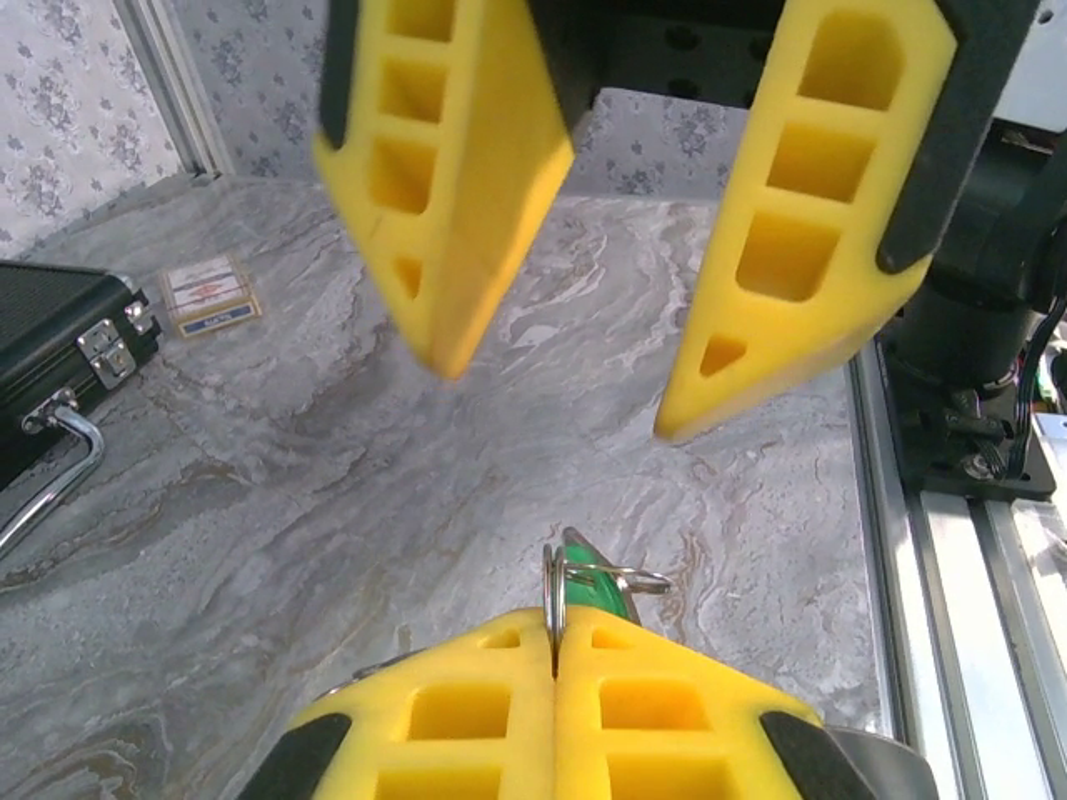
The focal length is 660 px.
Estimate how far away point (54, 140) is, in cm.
64.0
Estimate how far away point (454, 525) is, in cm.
33.6
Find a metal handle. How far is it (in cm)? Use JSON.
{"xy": [57, 415], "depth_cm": 37.9}
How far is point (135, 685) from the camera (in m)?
0.28
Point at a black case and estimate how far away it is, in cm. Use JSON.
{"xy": [79, 329], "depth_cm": 39.6}
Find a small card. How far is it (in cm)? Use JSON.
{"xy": [209, 292], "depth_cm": 49.2}
